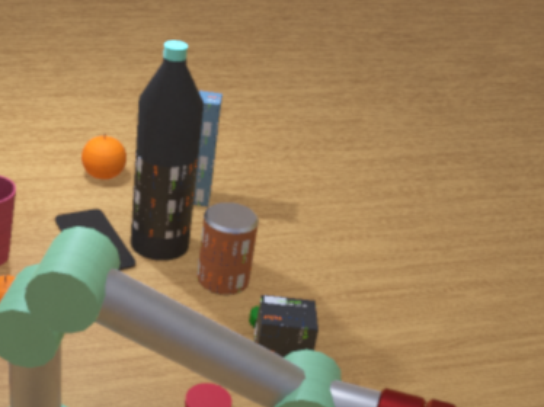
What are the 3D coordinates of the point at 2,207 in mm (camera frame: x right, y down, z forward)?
(-354, 5, 1065)

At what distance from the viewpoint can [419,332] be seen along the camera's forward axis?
44.62 inches

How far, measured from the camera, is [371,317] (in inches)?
45.09

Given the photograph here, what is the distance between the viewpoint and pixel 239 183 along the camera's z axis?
1410mm

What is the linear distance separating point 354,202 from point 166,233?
0.38m

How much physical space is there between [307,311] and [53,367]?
34.9cm

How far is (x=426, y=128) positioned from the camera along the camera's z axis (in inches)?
67.13

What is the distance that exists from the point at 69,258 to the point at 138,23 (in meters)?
1.40

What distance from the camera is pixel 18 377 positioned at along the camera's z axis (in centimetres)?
77.9

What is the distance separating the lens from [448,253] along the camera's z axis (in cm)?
131.3

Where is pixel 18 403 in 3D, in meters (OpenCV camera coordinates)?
(-0.249, 0.197, 0.797)

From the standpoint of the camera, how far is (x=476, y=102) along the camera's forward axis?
185.8 cm

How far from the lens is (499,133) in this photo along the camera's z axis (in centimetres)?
173.3

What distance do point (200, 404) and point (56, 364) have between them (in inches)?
8.39

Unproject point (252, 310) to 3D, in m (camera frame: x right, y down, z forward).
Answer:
(-0.026, 0.141, 1.095)

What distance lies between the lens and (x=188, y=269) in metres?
1.18

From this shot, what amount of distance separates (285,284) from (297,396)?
390 mm
